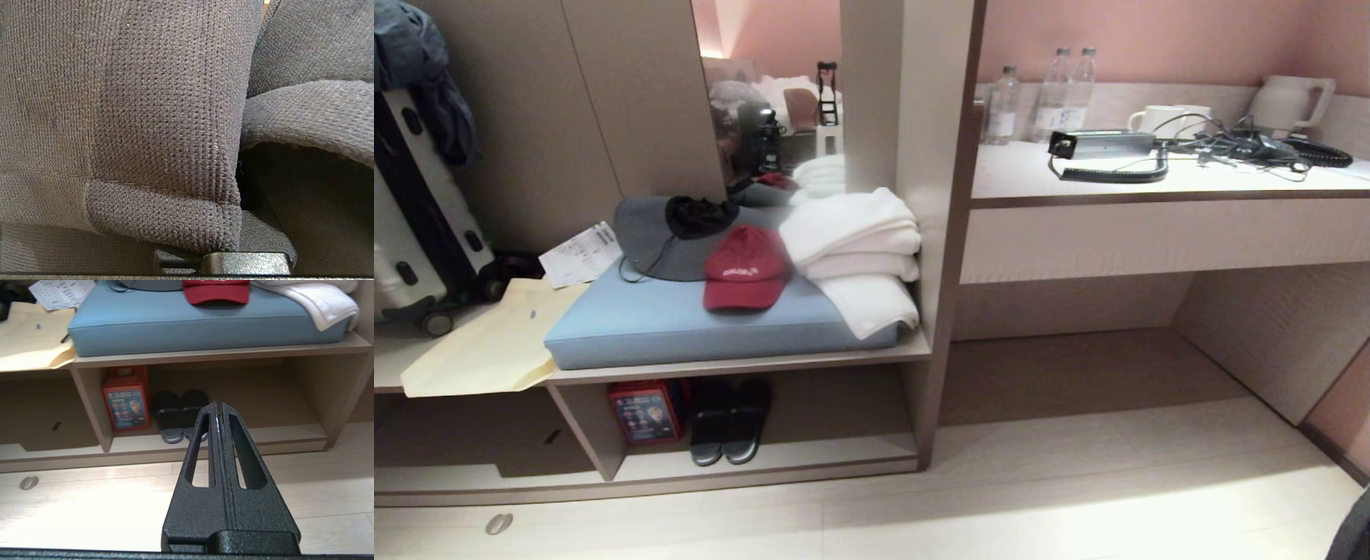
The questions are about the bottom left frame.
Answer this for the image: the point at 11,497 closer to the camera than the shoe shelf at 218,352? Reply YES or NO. NO
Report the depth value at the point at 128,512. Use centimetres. The camera is 79.8 cm from the point at 128,512.
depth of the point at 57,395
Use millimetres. 1129 mm, roughly.
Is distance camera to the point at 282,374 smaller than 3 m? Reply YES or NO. YES
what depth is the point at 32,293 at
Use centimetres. Close to 90.8 cm.
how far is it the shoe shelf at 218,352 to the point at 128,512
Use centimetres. It's about 55.7 cm.
